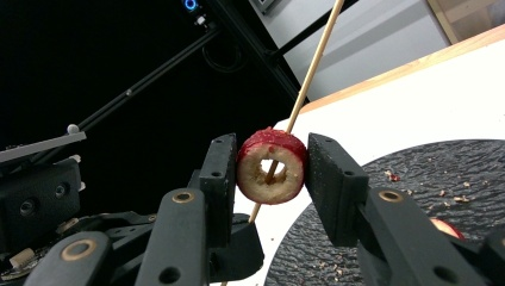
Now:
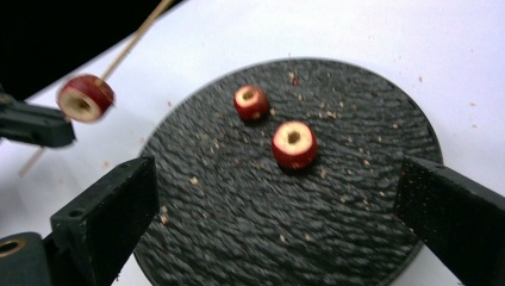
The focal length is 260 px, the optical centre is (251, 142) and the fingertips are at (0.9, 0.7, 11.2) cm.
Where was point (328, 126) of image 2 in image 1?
[464, 213]
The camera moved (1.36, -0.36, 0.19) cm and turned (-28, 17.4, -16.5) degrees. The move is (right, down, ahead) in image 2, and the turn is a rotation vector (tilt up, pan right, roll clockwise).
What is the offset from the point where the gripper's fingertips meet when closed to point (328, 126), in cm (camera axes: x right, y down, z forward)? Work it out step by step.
In image 1: (464, 213)
Lens distortion: small, but the parallax is too slight for a reliable depth
Estimated depth ≈ 19.2 cm
Right of the camera = (x − centre x) × depth / focal length = (328 − 251) × 19.2 / 260 = 5.7 cm
Down from the camera = (y − centre y) × depth / focal length = (126 − 142) × 19.2 / 260 = -1.2 cm
Offset = (right, down, depth) − fingertips = (5.7, -1.2, 19.2) − (0.9, 0.7, 11.2) = (4.8, -1.9, 8.0) cm
Is that point where the fingertips would close? no
